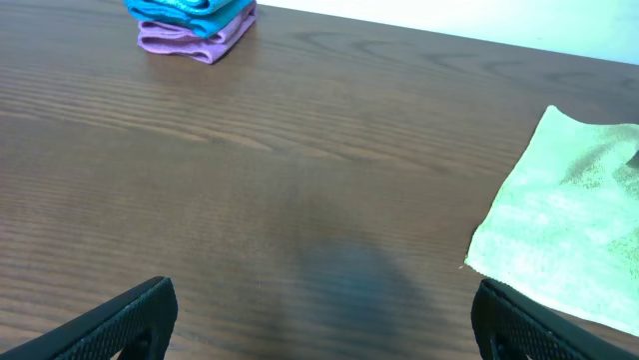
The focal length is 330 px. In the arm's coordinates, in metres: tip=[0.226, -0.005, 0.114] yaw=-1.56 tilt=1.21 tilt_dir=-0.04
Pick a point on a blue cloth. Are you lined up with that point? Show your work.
Blue cloth: at (212, 24)
Going straight down, the gripper lands: below the picture
Gap right in the picture: about -0.120 m
Gap up in the picture: about 0.352 m
Picture right, in the arm's axes = (cos(yaw), sin(yaw)) = (cos(-1.56), sin(-1.56)) = (0.011, -1.000)
Picture up, in the arm's axes = (-sin(yaw), cos(yaw)) = (1.000, 0.011)
Move = gap right * picture right + gap up * picture up = -0.120 * (0.011, -1.000) + 0.352 * (1.000, 0.011) = (0.351, 0.124) m
Target = tip + move = (0.226, -0.005) + (0.351, 0.124) = (0.577, 0.119) m
Distance to move = sqrt(0.351^2 + 0.124^2) = 0.372 m
Lined up (within 0.02 m)? 0.372 >= 0.02, so no
